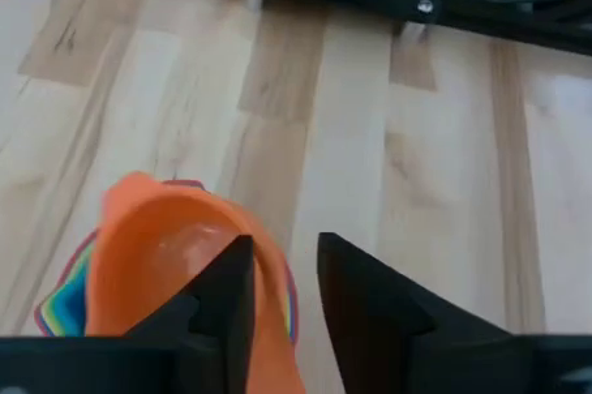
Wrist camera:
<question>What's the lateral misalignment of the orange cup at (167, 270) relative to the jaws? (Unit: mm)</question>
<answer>left 38mm</answer>
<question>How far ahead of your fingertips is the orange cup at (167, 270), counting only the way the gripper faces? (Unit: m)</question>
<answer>0.031m</answer>
